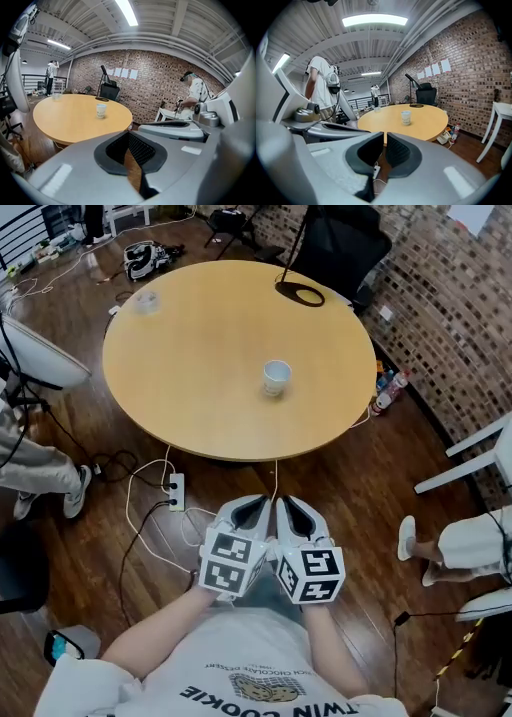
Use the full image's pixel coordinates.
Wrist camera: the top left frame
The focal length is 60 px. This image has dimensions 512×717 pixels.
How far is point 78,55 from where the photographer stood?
256.8cm

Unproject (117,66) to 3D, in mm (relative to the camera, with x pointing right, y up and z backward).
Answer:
(-342, 1200, -1886)

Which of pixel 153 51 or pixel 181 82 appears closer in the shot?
pixel 181 82

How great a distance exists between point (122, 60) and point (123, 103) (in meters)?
1.446

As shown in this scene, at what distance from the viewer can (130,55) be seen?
171.2cm

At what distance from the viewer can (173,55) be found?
1.314 m

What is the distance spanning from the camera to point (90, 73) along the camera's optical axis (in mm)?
2312

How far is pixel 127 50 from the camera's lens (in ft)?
5.671

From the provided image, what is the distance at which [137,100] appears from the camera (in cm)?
178.2

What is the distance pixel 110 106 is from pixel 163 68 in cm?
176.2

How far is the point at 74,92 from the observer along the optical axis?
2.685 meters

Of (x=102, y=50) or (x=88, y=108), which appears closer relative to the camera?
(x=88, y=108)

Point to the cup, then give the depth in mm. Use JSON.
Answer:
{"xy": [101, 110], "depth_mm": 401}

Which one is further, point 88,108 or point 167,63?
point 167,63

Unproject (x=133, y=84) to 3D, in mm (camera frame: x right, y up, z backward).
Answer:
(168, 537, -1772)

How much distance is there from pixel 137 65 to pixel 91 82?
1970 mm

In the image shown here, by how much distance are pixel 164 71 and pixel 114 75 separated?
157.9 cm

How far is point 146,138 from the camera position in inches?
3.17
